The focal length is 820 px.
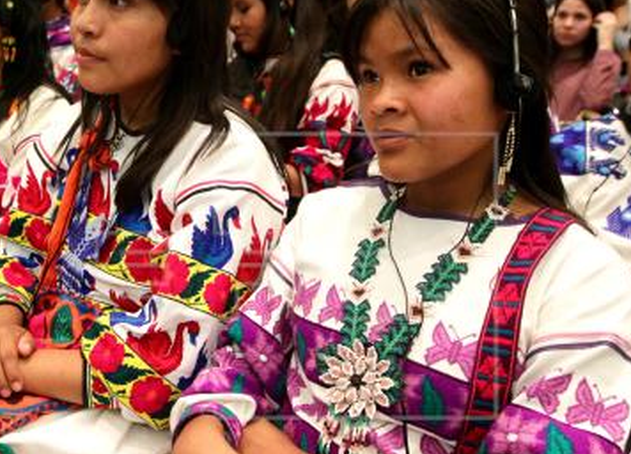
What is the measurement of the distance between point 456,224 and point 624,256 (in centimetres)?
74

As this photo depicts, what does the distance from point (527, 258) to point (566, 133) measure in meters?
0.93

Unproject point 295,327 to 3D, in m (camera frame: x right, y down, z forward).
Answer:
(-0.03, 0.14, 1.12)

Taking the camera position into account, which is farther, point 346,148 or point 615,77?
point 615,77

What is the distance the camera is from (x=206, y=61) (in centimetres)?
146

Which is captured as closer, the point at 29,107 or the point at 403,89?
the point at 403,89

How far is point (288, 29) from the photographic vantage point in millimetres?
2874

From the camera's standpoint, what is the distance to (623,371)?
923 mm

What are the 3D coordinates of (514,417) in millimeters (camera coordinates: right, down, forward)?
(222, 213, 926)

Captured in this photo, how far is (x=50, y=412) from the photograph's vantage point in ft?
4.06

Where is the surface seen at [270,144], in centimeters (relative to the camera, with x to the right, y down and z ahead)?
(-8, -15, 147)

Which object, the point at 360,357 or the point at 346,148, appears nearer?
the point at 360,357

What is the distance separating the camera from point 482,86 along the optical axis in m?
1.04

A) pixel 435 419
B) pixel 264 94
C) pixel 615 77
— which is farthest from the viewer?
pixel 615 77

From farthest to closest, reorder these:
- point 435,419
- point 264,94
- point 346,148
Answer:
1. point 264,94
2. point 346,148
3. point 435,419

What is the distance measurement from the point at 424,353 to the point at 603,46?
3.20 m

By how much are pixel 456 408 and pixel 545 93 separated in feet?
1.39

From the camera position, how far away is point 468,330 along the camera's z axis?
1.00m

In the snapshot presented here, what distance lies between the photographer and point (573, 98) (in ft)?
12.5

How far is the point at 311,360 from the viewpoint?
1.09 metres

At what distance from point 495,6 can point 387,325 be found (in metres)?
0.41

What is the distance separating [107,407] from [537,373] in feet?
2.16

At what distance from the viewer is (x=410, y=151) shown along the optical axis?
3.41ft
